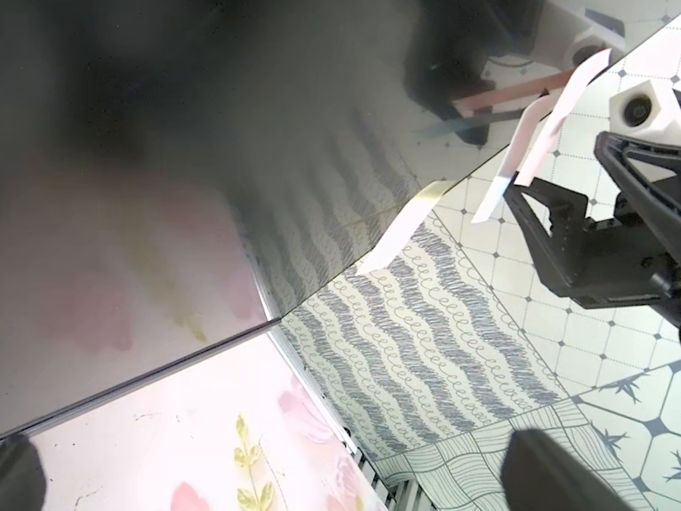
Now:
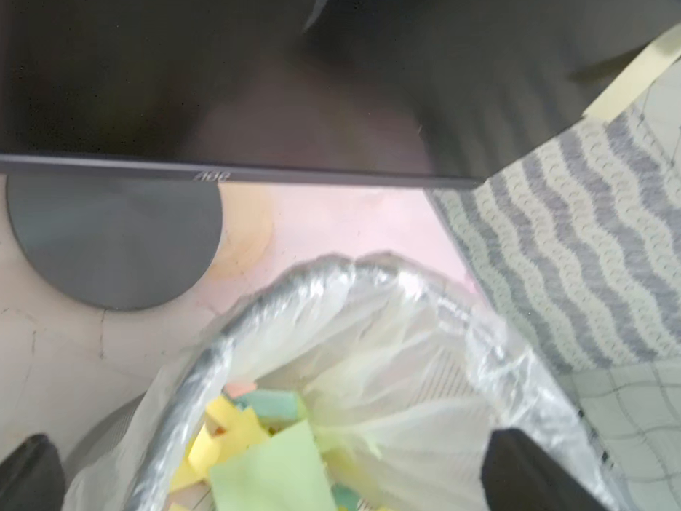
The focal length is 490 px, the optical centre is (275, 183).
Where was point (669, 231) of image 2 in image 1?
[467, 308]
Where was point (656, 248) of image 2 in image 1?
[459, 325]
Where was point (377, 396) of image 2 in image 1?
out of view
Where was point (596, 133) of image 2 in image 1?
hidden
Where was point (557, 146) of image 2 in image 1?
hidden
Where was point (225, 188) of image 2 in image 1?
out of view
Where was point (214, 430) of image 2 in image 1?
out of view
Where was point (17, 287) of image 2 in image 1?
out of view
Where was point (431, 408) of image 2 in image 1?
out of view
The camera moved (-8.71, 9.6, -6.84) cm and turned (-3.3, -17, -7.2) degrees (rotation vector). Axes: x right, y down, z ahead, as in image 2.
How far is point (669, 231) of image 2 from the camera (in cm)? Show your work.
Same point in image 1: (467, 308)
Lens distortion: small, but non-square pixels can throw off triangulation
Depth by eye ≈ 57.8 cm
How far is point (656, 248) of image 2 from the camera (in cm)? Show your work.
Same point in image 1: (459, 325)
Lens distortion: small, but non-square pixels can throw off triangulation
Depth by eye ≈ 59.2 cm
